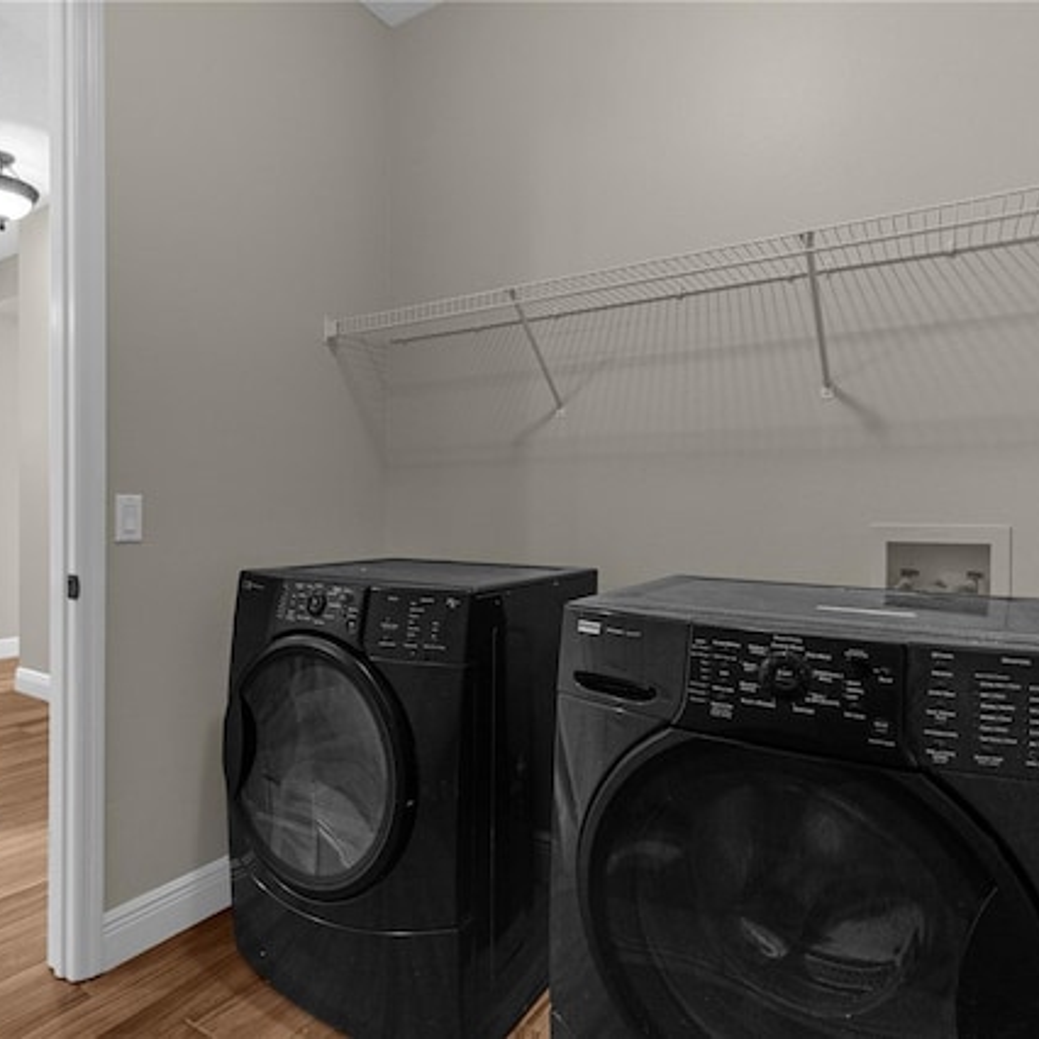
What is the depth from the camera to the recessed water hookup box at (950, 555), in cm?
156.2
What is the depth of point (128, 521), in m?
1.720
